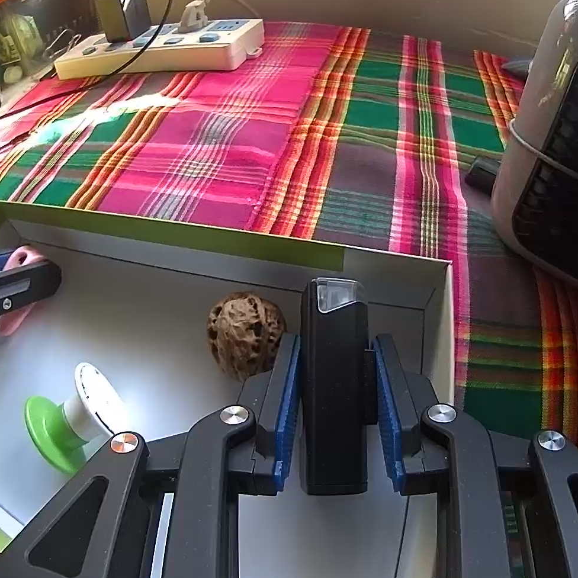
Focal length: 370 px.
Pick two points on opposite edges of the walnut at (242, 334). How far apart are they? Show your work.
Real size ≈ 3.0 cm
Opposite edges: (227, 375), (257, 295)
Size in the image = √((257 − 227)² + (375 − 295)²) = 85 px
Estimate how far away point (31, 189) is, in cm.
19.2
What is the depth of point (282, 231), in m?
0.173
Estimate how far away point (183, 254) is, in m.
0.143
